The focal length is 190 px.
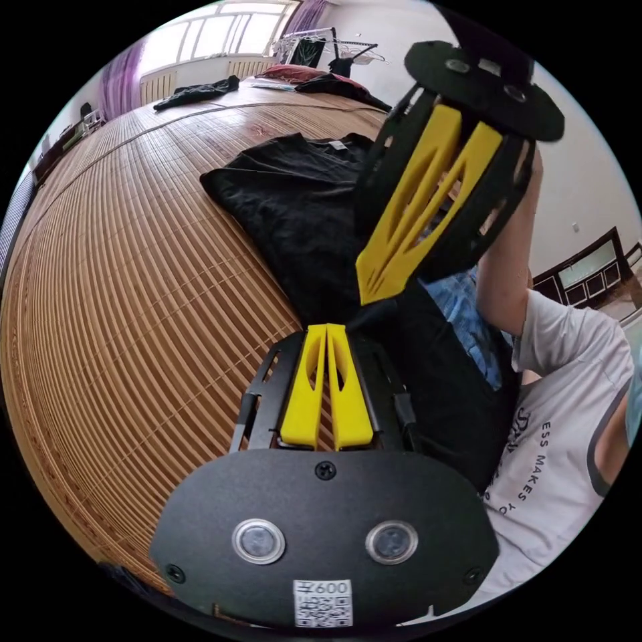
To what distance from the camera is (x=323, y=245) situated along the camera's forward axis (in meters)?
0.216

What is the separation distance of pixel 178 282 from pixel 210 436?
153mm

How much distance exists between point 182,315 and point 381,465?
7.67 inches

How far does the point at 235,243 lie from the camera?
0.619ft

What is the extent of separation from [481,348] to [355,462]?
0.375m

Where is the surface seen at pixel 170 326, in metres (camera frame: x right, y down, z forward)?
(-0.149, -0.001, 0.144)

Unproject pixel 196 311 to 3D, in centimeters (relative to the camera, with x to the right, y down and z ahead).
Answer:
(-12.6, -1.5, 15.7)

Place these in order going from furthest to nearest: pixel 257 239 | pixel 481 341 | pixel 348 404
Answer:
pixel 481 341
pixel 257 239
pixel 348 404

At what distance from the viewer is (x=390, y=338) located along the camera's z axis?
0.721 feet

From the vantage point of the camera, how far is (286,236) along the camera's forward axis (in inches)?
7.96

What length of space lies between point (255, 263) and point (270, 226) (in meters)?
0.052

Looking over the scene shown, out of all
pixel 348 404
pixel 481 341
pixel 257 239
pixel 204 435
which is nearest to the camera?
pixel 348 404

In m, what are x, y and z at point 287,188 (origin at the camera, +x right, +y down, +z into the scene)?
(-0.055, -0.199, 0.224)

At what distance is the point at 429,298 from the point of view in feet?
0.872

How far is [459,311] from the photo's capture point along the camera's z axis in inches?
11.23

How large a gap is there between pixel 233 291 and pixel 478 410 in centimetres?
41.0

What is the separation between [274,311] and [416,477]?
0.174m

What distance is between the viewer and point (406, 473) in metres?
0.043

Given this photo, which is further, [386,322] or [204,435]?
[386,322]

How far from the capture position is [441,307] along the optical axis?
0.271 metres

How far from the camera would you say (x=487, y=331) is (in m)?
0.308

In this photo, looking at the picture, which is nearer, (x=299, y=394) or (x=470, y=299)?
(x=299, y=394)
